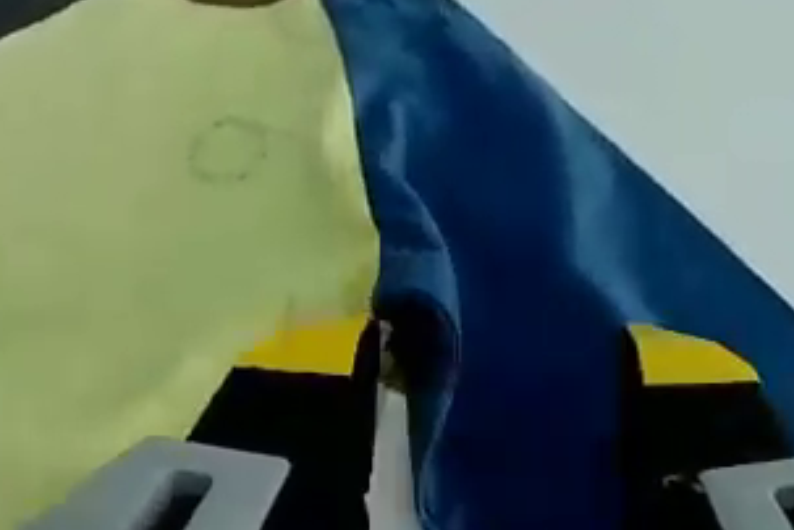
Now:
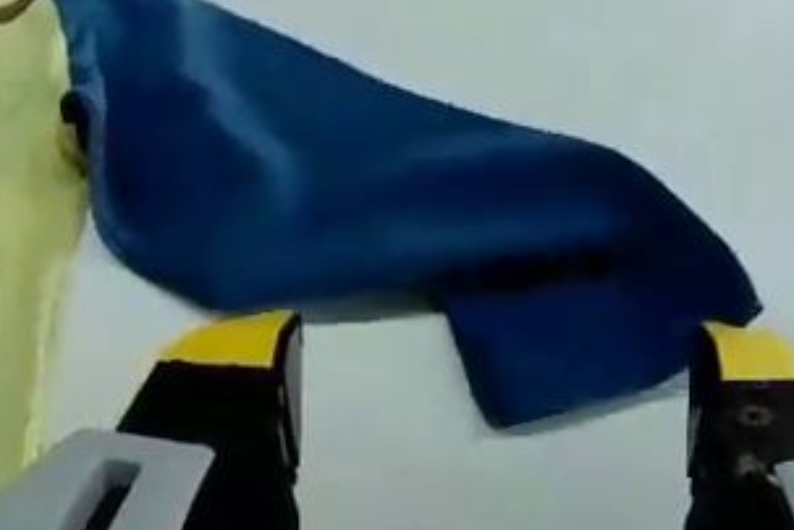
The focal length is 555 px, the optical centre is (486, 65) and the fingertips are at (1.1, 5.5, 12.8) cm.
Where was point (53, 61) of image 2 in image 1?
[331, 123]
